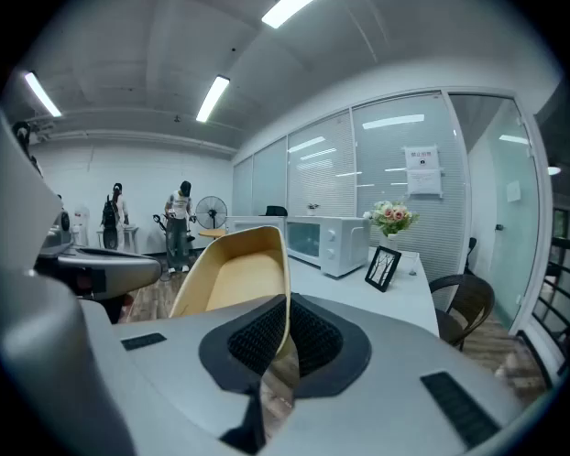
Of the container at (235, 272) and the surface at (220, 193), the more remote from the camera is the surface at (220, 193).
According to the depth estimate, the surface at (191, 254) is 10.0 ft from the camera.
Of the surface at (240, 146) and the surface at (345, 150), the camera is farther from the surface at (240, 146).
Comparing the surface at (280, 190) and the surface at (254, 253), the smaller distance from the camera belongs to the surface at (254, 253).
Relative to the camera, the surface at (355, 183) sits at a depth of 4.6 ft.
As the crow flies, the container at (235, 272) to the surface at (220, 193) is 12.9 ft.
